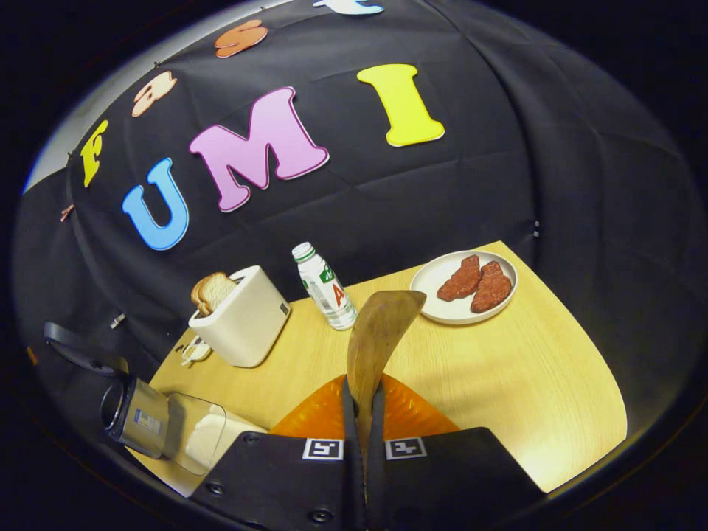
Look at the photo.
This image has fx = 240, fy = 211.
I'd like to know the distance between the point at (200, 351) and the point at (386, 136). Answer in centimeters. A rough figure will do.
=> 86
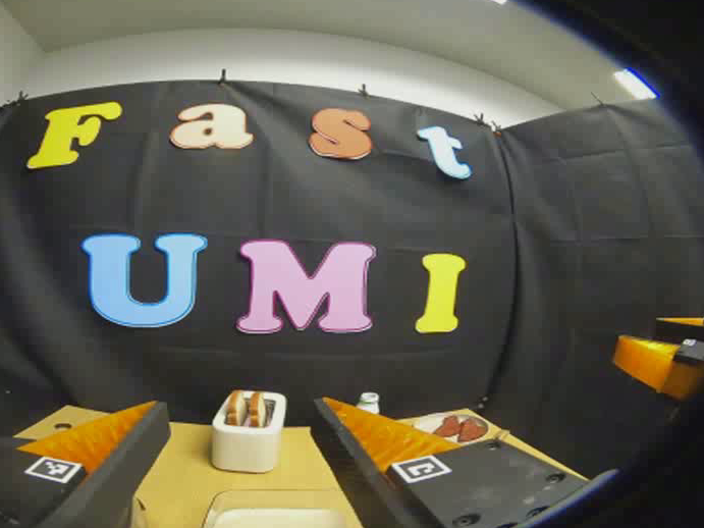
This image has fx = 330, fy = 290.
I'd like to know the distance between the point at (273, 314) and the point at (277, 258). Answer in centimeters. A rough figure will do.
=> 17
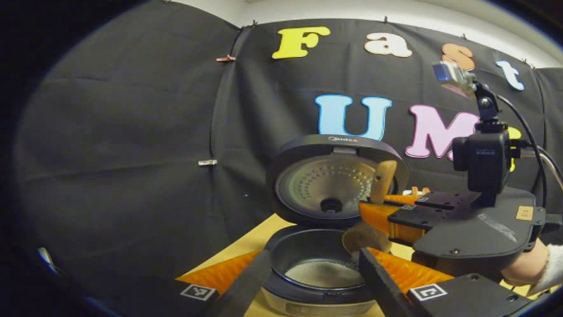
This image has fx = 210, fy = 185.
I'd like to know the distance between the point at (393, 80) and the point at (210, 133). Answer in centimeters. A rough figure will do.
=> 94
